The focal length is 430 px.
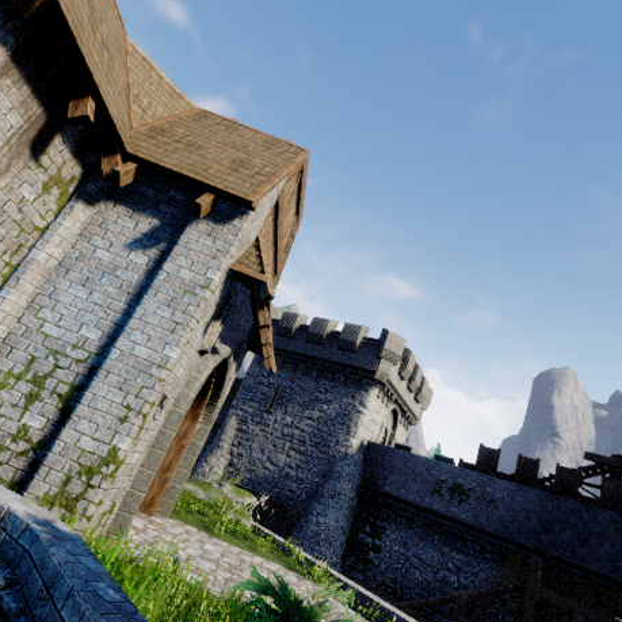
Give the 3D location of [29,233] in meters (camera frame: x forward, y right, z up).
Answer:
(7.44, -4.63, 1.29)

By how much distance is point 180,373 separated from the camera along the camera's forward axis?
308 inches

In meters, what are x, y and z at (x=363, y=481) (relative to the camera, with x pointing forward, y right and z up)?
(26.34, 3.25, -10.22)

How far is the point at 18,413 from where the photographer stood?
6.96m

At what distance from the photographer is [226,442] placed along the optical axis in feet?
97.3

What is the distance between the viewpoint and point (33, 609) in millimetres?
3744

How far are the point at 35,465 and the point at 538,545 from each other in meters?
21.6

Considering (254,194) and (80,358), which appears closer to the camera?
(80,358)

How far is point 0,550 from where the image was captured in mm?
4555

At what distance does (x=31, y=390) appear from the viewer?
7.08 m

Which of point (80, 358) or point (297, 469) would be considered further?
point (297, 469)

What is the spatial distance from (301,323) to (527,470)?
55.7ft

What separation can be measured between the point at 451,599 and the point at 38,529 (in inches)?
765

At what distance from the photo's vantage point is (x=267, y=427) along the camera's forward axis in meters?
29.1

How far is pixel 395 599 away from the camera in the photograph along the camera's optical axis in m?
21.3

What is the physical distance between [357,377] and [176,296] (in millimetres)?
21783

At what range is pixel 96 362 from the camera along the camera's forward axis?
730cm

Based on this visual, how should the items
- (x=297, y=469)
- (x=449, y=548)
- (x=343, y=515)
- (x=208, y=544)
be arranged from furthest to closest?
(x=297, y=469) → (x=343, y=515) → (x=449, y=548) → (x=208, y=544)

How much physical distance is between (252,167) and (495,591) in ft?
62.9

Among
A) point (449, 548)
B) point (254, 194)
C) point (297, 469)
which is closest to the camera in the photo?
point (254, 194)

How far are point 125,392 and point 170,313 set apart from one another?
55.0 inches

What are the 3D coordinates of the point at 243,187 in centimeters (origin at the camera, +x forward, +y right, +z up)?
(827, -127, 236)

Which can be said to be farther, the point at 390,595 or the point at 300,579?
the point at 390,595
